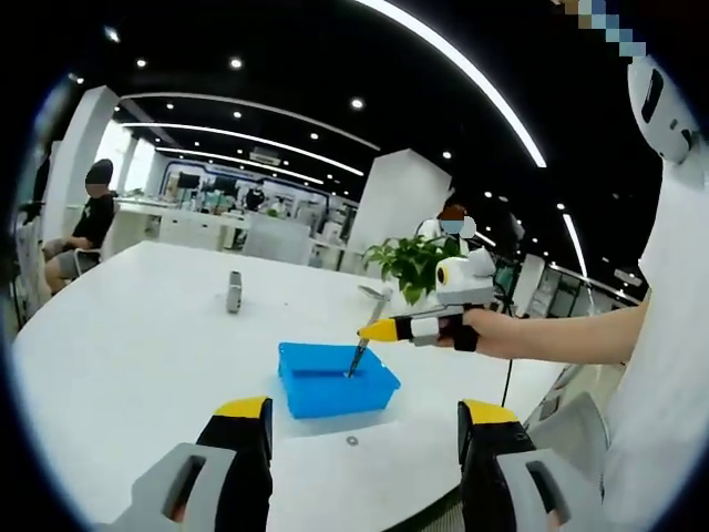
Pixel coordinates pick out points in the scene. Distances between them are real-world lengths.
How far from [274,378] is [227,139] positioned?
5.644m

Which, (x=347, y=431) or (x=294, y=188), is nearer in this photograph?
(x=347, y=431)

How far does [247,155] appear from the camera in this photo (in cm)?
416.7

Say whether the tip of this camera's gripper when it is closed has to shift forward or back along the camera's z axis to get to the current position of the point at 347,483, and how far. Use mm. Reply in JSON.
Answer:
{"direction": "forward", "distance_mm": 74}

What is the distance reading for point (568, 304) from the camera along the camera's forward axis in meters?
4.013

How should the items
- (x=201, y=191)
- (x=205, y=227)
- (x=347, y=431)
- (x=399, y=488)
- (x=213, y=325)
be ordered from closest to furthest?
(x=399, y=488)
(x=347, y=431)
(x=213, y=325)
(x=205, y=227)
(x=201, y=191)

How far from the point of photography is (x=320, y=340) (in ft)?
1.663

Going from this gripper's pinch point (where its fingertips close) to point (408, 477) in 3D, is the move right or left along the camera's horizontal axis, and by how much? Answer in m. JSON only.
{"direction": "right", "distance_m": 0.045}

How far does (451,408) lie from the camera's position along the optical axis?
1.248 ft

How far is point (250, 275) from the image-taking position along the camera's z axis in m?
0.780

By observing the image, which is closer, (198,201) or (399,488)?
(399,488)

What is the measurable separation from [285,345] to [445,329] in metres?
0.239

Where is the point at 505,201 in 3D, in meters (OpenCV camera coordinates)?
(2.519, -1.606, 3.546)

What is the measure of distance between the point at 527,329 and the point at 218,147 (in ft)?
20.209

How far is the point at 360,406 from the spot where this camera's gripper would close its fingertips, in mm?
226

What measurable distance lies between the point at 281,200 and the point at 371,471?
5.379 m

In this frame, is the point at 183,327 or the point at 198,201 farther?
the point at 198,201

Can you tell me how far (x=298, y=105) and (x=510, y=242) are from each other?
3345 millimetres

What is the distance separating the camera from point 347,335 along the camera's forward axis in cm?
57.6

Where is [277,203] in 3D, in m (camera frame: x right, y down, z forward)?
(-2.035, -1.910, 4.713)

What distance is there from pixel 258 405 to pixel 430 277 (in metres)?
0.744

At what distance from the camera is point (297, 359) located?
1.179ft

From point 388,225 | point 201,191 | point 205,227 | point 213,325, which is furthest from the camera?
point 201,191

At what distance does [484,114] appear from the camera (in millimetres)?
1759

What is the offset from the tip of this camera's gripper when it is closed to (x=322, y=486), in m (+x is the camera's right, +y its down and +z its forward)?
(-0.051, 0.149, 0.063)

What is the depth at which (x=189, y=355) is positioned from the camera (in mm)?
288

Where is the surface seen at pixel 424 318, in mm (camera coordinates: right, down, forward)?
(67, 36, 272)
